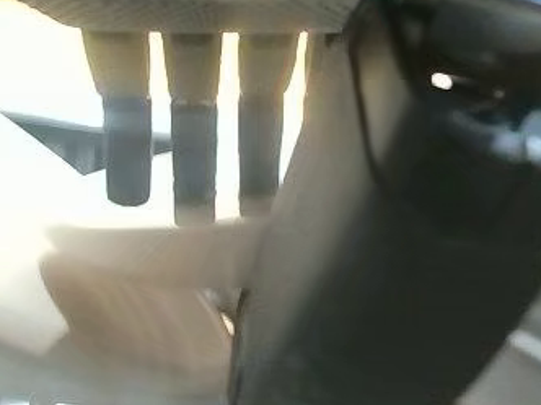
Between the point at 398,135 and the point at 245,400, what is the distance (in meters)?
0.058

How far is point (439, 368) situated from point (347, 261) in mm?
24

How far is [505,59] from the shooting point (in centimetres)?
5.6

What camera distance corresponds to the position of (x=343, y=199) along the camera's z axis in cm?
6.3

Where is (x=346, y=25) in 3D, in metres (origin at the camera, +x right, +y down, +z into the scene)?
(0.010, -0.024, 0.068)

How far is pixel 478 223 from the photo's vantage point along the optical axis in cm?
5.7

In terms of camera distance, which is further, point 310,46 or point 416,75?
point 310,46

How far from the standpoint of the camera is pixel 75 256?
0.395 feet

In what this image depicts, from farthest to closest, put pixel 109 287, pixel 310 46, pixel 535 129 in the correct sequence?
pixel 109 287 > pixel 310 46 > pixel 535 129

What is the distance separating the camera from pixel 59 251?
0.121m

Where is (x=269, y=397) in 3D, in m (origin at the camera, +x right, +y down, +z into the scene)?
(0.000, 0.033, 0.085)

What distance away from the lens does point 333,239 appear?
64 millimetres

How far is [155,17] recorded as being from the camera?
0.233 ft

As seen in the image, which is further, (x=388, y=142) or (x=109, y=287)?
(x=109, y=287)

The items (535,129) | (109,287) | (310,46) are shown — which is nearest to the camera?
(535,129)

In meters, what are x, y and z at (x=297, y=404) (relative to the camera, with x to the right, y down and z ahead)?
(0.004, 0.033, 0.083)

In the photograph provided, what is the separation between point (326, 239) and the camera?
6.5cm

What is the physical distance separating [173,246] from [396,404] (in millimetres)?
60

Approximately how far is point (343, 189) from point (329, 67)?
0.019m

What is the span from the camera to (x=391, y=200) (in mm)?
57

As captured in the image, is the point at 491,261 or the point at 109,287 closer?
the point at 491,261

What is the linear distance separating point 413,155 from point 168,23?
42mm

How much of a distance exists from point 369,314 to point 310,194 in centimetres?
1.8
